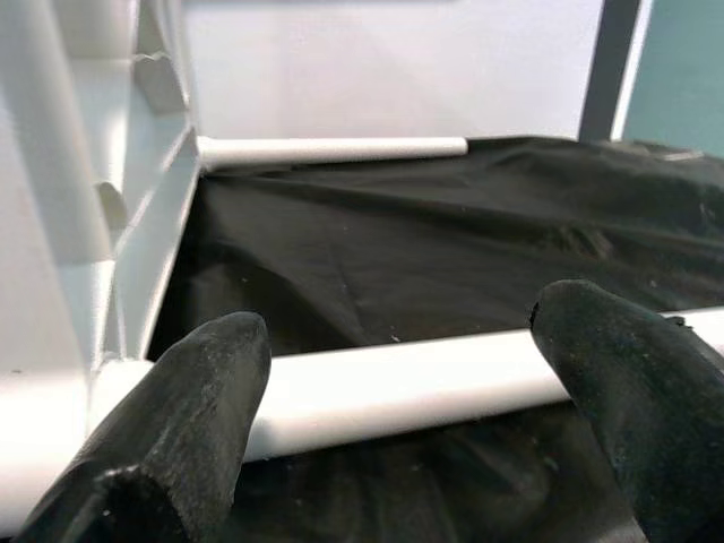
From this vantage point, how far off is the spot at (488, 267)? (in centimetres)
35.2
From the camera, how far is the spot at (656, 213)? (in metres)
0.430
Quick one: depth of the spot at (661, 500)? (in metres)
0.065
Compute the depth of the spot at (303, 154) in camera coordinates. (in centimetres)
67.0
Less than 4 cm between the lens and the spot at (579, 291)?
no
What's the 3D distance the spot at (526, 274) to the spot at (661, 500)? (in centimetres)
28.8
